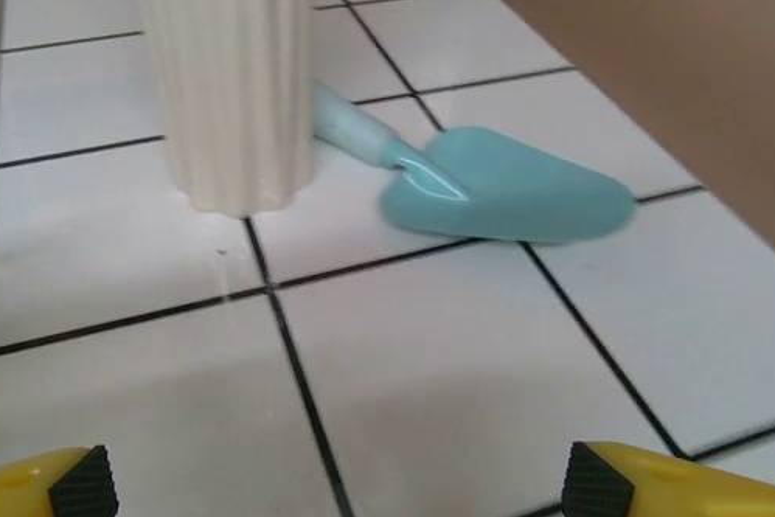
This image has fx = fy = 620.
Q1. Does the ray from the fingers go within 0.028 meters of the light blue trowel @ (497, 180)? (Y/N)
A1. N.

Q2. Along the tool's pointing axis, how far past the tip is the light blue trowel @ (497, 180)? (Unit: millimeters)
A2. About 169 millimeters.

